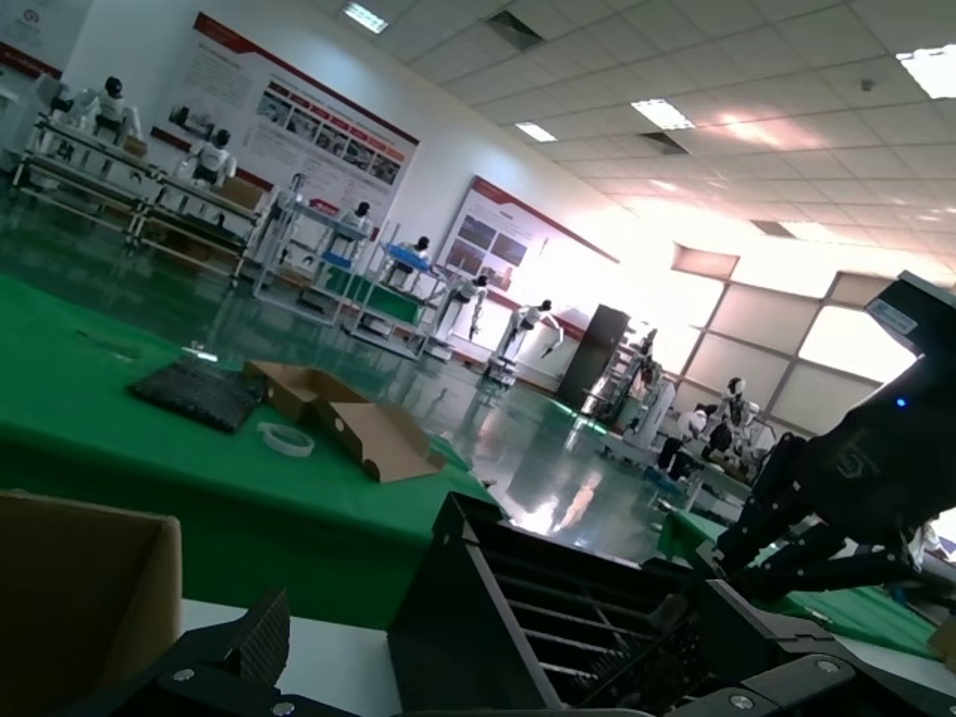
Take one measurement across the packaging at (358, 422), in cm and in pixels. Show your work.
Physical size ~ 42.5 cm
Edges: (273, 363), (432, 474)
Size in the image = sqrt((432 - 273)**2 + (474 - 363)**2) = 194 px
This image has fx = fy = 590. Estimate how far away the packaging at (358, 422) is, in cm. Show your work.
Depth = focal length * physical size / size in the image = 590 * 42.5 / 194 = 129.3 cm
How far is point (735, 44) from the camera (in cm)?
440.5
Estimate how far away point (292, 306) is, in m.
6.57
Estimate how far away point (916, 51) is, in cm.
376.2
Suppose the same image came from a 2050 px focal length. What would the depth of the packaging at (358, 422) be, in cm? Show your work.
Depth = focal length * physical size / size in the image = 2050 * 42.5 / 194 = 449.1 cm
